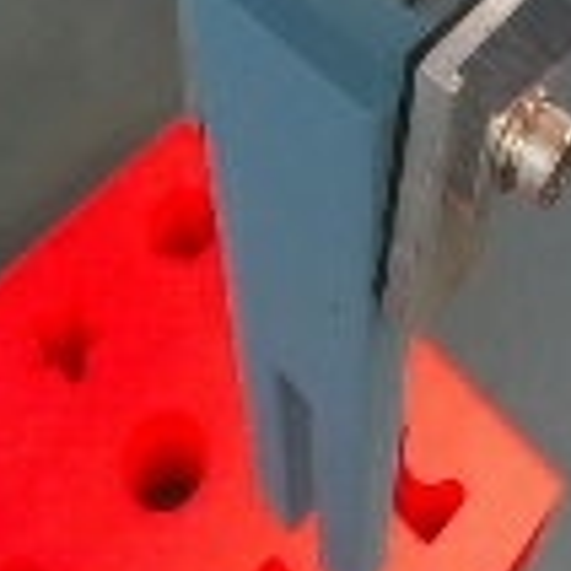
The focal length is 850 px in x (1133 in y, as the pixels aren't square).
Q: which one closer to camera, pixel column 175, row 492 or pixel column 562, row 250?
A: Pixel column 175, row 492 is in front.
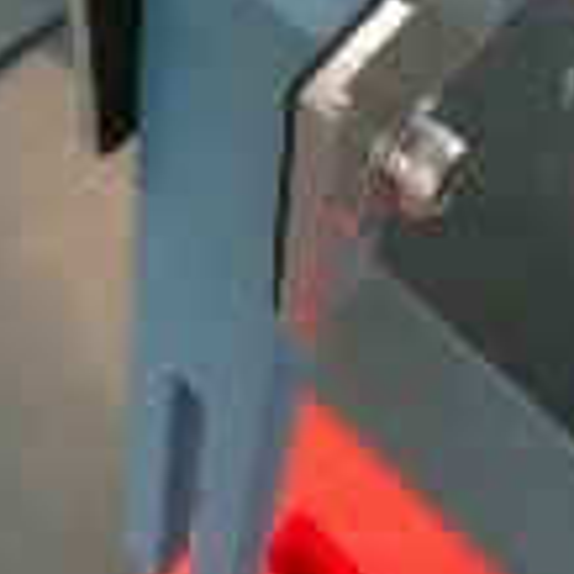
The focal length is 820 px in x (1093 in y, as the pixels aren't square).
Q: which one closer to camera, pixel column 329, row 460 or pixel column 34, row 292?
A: Pixel column 329, row 460 is in front.
